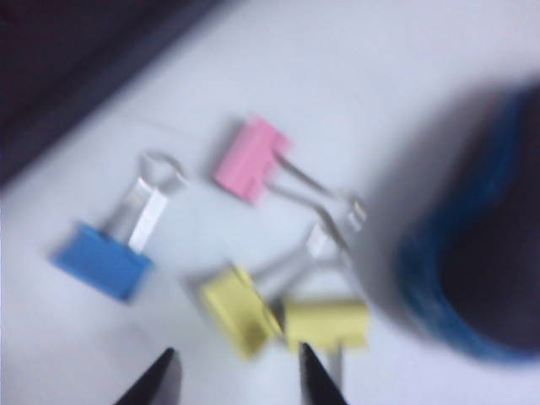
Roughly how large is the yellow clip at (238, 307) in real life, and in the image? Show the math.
True size ≈ 2.6 cm
Edge pixels: (218, 275), (262, 346)
Size in the image = √((262 − 218)² + (346 − 275)²) = 84 px
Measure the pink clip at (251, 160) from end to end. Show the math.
True size ≈ 2.6 cm
Edge pixels: (232, 193), (272, 126)
Size in the image = √((272 − 232)² + (193 − 126)²) = 78 px
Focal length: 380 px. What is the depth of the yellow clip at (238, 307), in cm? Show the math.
Distance from the camera = focal length × true size / size in the image = 380 × 2.6 / 84 = 11.8 cm
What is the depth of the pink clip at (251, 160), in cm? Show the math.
Distance from the camera = focal length × true size / size in the image = 380 × 2.6 / 78 = 12.7 cm
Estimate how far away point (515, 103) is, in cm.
10.9
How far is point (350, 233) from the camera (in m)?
0.13
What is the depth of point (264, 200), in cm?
12.9
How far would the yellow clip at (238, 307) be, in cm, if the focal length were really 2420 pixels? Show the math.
Distance from the camera = focal length × true size / size in the image = 2420 × 2.6 / 84 = 74.9 cm
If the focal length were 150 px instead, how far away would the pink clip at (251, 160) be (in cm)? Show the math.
Distance from the camera = focal length × true size / size in the image = 150 × 2.6 / 78 = 5.0 cm
